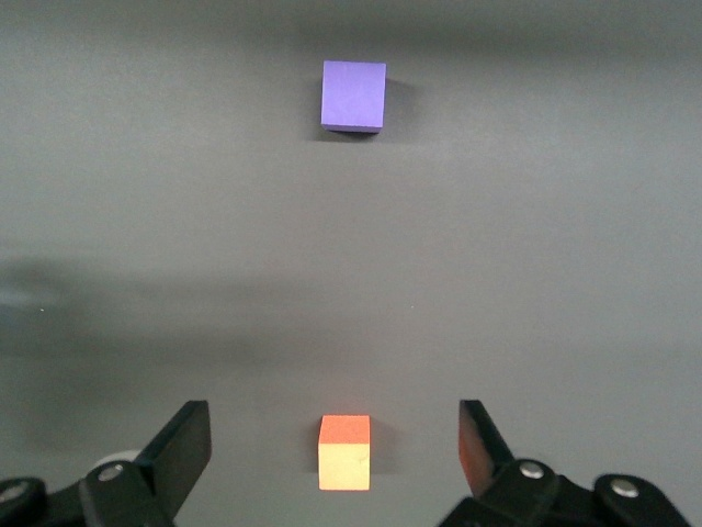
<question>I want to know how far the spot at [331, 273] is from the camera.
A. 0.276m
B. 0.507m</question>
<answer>B.</answer>
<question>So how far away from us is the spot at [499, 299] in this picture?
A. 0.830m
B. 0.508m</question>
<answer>B.</answer>
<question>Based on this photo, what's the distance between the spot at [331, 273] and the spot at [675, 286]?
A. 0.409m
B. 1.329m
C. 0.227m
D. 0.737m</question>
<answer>A.</answer>
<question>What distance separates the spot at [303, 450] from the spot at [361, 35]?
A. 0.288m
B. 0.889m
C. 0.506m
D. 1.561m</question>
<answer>C.</answer>
